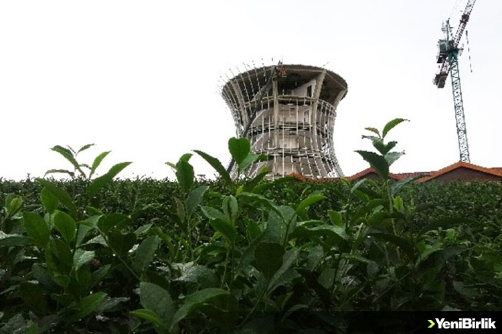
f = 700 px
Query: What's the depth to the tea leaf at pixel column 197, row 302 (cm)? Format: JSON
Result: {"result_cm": 79.5}
